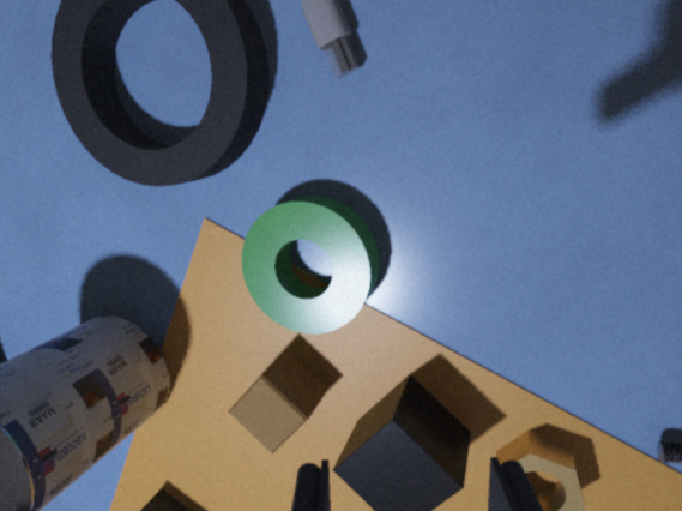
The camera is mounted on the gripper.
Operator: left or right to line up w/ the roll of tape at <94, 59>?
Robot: left
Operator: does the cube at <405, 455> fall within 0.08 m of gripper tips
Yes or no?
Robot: no
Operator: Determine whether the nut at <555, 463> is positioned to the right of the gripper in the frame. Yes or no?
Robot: yes
